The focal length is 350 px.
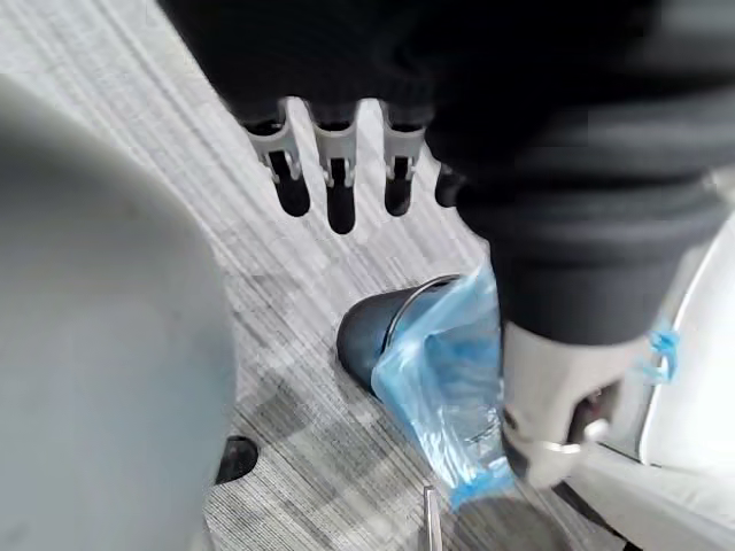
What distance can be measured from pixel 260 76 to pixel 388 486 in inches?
27.64

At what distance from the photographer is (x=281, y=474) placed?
56.0 centimetres

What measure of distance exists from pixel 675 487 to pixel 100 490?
61.0 centimetres

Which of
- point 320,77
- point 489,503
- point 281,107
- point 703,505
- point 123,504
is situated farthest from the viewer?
point 489,503

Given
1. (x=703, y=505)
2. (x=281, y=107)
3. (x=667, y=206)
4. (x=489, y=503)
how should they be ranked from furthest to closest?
1. (x=489, y=503)
2. (x=703, y=505)
3. (x=281, y=107)
4. (x=667, y=206)

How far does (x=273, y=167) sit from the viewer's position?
14.0 centimetres

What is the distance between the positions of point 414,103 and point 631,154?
0.130 feet

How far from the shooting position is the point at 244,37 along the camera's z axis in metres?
0.062

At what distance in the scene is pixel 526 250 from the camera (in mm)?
52

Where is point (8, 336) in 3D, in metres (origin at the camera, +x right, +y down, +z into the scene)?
(-0.130, 0.018, 0.120)

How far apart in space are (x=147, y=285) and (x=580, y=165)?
20.4cm

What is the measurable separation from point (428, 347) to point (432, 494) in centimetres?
46.6

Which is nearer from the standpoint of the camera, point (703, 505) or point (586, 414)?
point (586, 414)

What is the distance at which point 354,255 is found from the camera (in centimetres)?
62.0

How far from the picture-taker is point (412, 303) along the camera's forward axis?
16.21 inches

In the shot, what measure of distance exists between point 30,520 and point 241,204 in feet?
1.590

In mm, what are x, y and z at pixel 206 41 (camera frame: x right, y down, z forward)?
(-32, -45, 65)

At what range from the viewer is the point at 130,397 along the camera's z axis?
0.528ft

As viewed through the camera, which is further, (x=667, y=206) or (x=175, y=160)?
(x=175, y=160)

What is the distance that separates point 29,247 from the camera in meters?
0.136

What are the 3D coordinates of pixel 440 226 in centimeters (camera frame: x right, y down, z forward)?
(12.7, -11.9, 70.1)

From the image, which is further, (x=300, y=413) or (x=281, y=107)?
(x=300, y=413)

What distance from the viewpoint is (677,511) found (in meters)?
0.432
